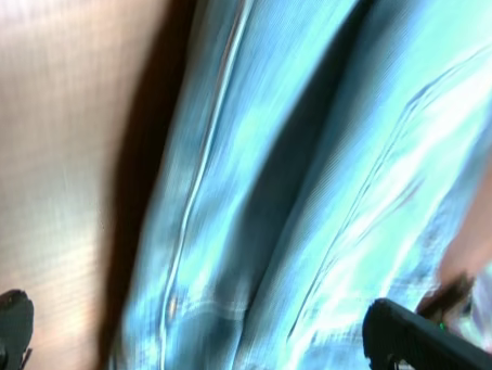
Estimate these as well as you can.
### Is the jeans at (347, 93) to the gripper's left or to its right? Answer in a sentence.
In the photo, the jeans are found to the right of the gripper.

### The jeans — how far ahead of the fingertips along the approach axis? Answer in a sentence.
Along where the gripper points, the separation between its tips and the jeans is 68 mm.

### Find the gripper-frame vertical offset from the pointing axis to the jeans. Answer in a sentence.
In the wrist view, the vertical jog that puts the tool tip in line with the jeans is 44 mm up.

